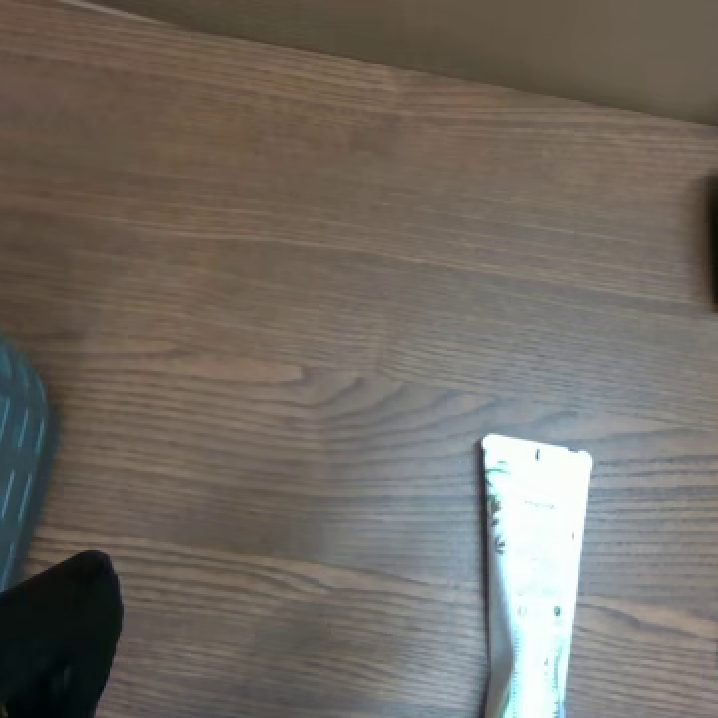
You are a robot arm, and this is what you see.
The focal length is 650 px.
Q1. Operator check: the white printed tube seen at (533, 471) left or right of TCP?
1. right
2. left
A1. 1.

Q2. How far forward along the tool axis does the white printed tube sit relative to the gripper's fingertips?
1. 274 mm
2. 548 mm
A2. 1.

